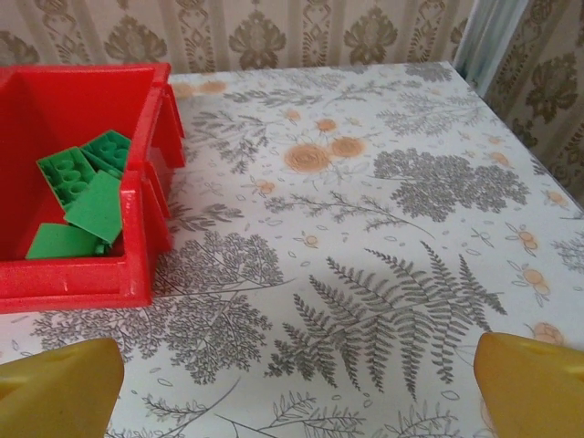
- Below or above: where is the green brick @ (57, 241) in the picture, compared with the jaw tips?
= above
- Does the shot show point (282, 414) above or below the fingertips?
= below
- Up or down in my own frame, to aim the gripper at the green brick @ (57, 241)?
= down
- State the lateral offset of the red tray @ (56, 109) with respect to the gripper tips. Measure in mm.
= 190 to the left
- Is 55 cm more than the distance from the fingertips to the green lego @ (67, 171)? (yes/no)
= yes
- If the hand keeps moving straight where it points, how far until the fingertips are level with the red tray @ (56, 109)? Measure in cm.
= 22.5
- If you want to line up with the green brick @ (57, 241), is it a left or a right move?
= left
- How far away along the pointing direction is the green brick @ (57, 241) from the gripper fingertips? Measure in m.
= 0.123
